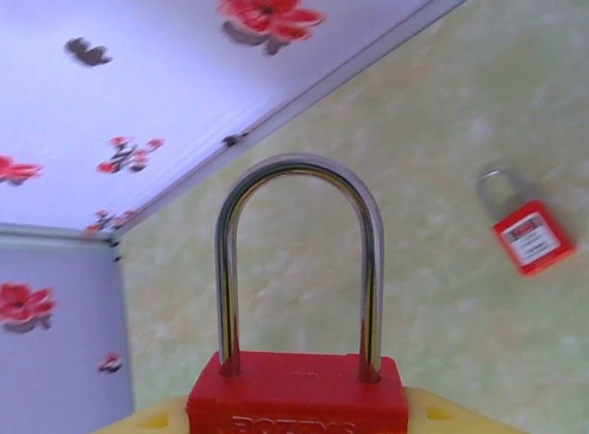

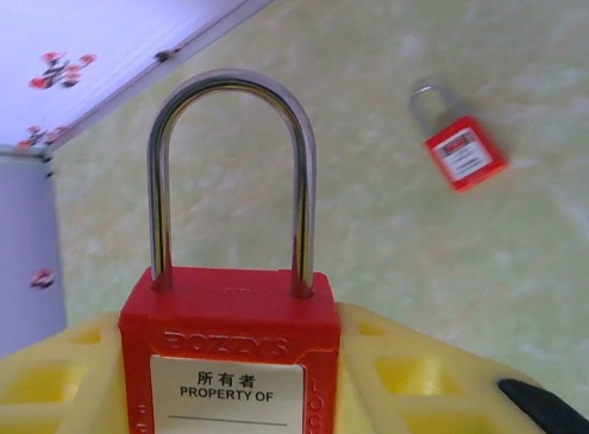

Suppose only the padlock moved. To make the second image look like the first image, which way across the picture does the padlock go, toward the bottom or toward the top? toward the bottom
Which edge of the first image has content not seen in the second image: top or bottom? top
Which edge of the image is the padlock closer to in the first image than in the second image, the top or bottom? bottom
